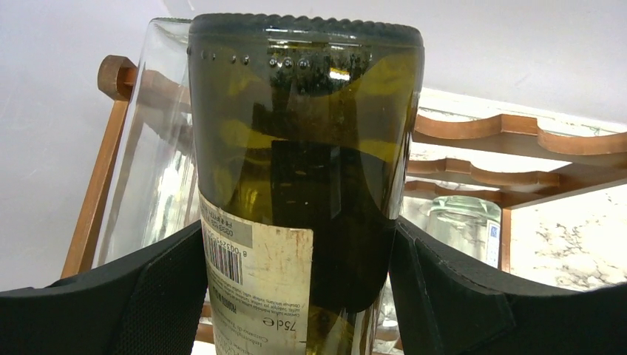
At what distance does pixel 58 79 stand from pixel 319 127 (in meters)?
0.36

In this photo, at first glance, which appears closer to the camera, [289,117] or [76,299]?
[76,299]

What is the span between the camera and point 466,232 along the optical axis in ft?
1.42

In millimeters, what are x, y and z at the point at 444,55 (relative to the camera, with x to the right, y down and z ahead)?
(177, -176, 443)

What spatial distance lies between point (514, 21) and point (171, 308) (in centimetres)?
44.5

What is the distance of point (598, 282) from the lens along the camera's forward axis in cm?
44.8

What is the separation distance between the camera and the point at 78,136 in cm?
34.7

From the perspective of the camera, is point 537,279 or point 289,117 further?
point 537,279

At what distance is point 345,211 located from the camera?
89 millimetres

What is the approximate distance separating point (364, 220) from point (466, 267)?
3.0cm

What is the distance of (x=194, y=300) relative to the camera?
113 mm

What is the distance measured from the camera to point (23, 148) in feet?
0.95

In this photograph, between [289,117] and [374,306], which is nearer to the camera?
[289,117]

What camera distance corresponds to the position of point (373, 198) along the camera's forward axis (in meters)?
0.09

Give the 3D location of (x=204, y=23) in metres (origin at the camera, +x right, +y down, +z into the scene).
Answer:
(-0.027, -0.038, 0.077)

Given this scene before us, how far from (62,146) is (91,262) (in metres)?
0.17

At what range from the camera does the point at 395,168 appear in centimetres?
9.5

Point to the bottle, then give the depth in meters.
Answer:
[303,148], 0.080 meters

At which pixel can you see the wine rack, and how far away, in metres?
(517, 136), 0.229 metres
